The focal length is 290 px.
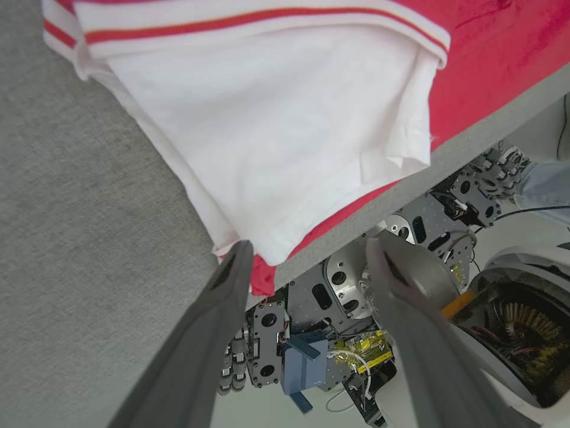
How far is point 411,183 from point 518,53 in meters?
0.119

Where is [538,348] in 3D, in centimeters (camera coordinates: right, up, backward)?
(23.0, -12.2, -23.0)

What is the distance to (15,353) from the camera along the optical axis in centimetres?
16.6

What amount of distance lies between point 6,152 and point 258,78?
112 mm

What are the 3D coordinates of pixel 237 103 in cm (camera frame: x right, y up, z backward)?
(-2.0, 4.9, -13.2)

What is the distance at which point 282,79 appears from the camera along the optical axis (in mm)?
132

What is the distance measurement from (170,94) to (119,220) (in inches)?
2.91

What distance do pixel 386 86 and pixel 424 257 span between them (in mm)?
321

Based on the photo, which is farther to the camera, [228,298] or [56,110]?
[56,110]

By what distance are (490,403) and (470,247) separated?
625mm

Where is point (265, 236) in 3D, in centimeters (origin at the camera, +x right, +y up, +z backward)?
(-1.1, -1.3, -16.7)

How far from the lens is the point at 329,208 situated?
171 mm

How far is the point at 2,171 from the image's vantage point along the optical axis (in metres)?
0.134

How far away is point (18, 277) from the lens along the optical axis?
0.152 m

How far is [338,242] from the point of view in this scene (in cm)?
22.7

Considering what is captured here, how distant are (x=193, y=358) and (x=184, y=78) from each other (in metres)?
0.104

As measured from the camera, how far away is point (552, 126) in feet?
2.427

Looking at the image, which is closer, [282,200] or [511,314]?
[282,200]

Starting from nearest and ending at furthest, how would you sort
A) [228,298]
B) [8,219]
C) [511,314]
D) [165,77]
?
[228,298] → [165,77] → [8,219] → [511,314]

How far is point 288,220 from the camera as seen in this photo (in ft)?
0.550

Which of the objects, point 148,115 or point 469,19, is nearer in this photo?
point 148,115

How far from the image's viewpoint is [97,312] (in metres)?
0.174

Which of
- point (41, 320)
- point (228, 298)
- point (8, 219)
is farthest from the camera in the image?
point (41, 320)
